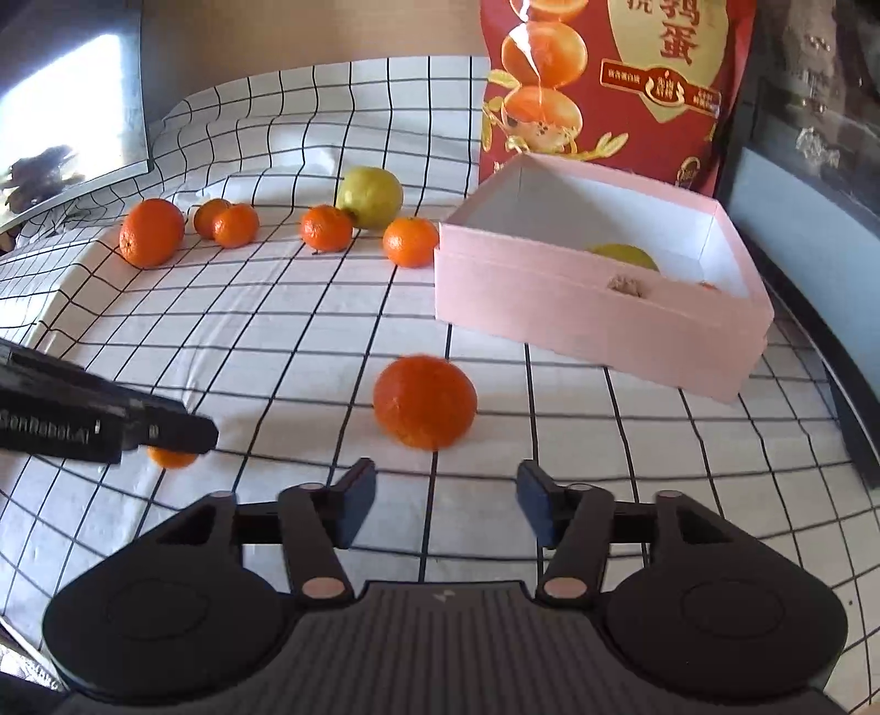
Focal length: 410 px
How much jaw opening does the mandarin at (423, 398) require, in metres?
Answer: 0.045 m
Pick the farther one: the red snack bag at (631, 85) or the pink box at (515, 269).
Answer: The red snack bag
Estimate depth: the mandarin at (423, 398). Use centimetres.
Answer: 16.8 cm
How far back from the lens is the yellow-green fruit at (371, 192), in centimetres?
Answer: 32.6 cm
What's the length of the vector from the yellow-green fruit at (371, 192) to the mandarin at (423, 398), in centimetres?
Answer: 23.4 cm
